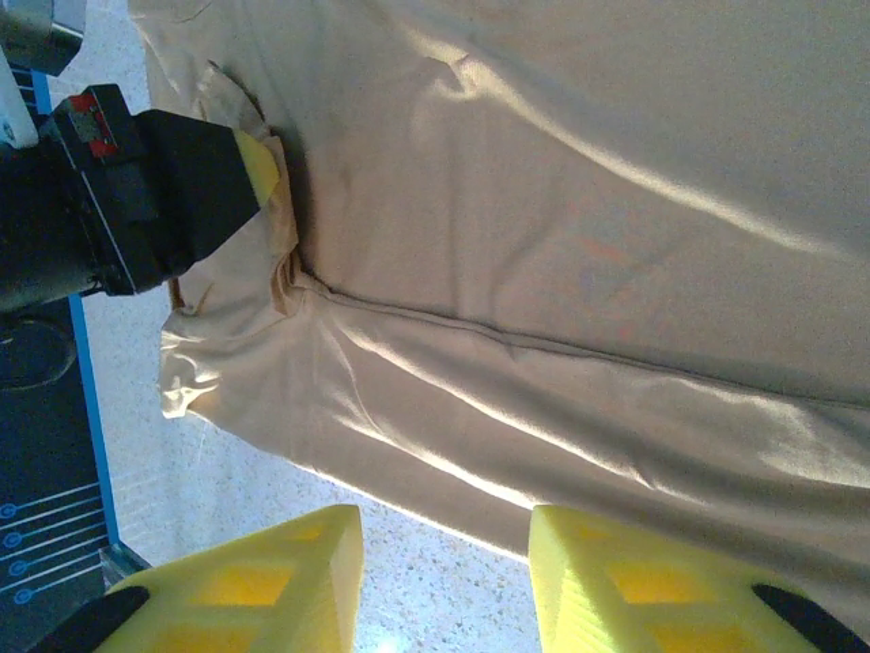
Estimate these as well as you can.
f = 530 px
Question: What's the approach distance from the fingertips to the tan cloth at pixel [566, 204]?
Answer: Approximately 12.8 centimetres

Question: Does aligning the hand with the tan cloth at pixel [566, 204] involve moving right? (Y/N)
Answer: Y

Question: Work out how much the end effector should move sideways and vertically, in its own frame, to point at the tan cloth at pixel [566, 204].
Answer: 4.5 centimetres to the right, then 2.8 centimetres up

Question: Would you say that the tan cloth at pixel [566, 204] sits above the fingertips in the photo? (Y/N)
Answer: Y

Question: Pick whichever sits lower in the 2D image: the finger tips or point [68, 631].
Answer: Point [68, 631]

